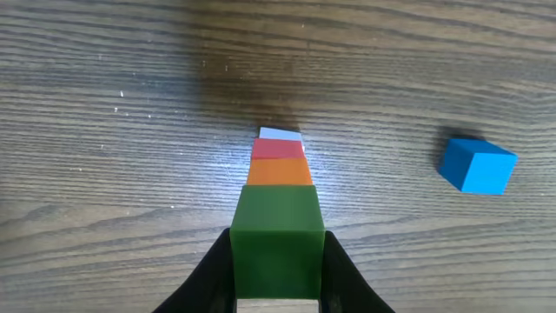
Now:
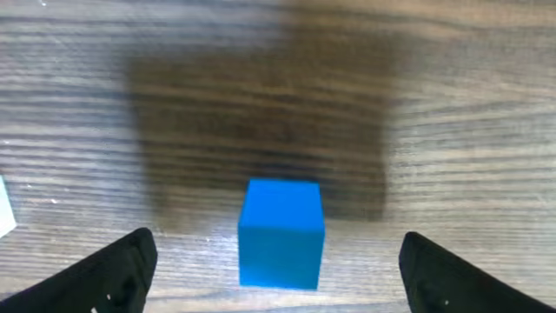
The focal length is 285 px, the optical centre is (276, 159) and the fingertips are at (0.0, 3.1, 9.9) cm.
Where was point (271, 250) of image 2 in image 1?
[487, 169]
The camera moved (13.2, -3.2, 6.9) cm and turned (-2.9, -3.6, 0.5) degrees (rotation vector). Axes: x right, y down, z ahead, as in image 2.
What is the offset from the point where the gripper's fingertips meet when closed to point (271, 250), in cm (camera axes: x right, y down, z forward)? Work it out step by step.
Match in image 1: (487, 169)
Lens distortion: small
With the camera's turn undone = (487, 169) rotated by (2.9, 3.6, -0.5) degrees = (516, 153)
Parallax in x = 516 - 271 = 245 px
Pixels from centre = 516 - 276 = 240 px
Depth = (focal length * move right - pixels from centre * move ahead) / parallax = (285 * 13.2 - 240 * 6.9) / 245 = (3762 - 1656) / 245 = 2106 / 245 = 8.6 cm
Right of the camera = (x - centre x) * depth / focal length = (271 - 276) * 8.6 / 285 = -0.2 cm
Down from the camera = (y - centre y) * depth / focal length = (250 - 159) * 8.6 / 285 = 2.7 cm
Offset = (right, down, depth) - fingertips = (-0.2, 2.7, 8.6) - (0.0, 3.1, 9.9) = (-0.2, -0.4, -1.3) cm
Between the fingers? yes
